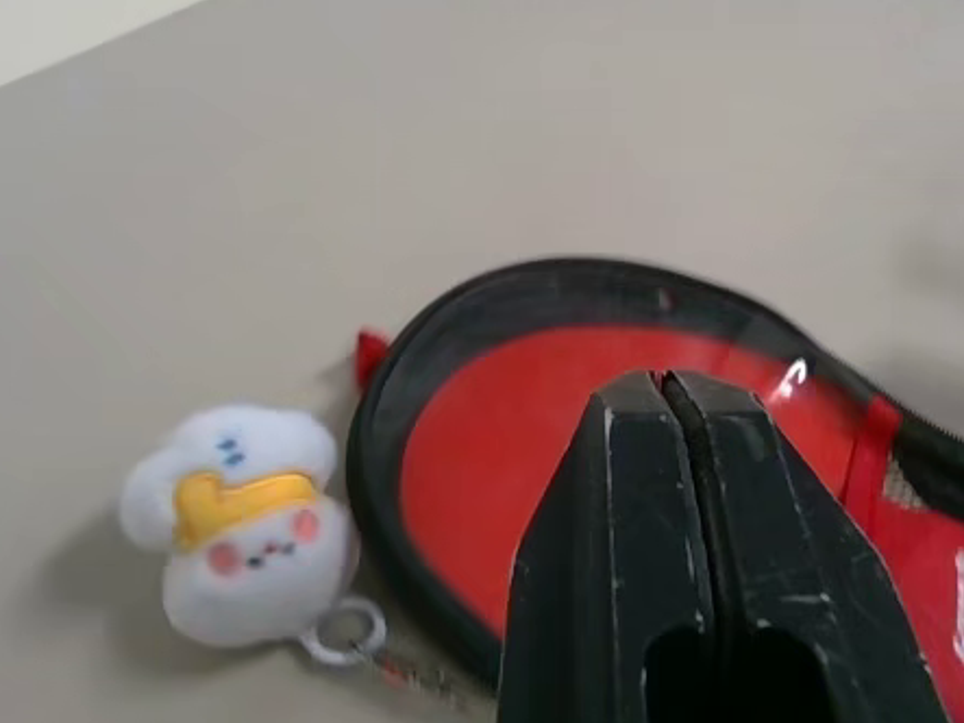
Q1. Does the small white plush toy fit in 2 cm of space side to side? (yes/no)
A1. No

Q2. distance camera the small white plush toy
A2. Approx. 21.4 cm

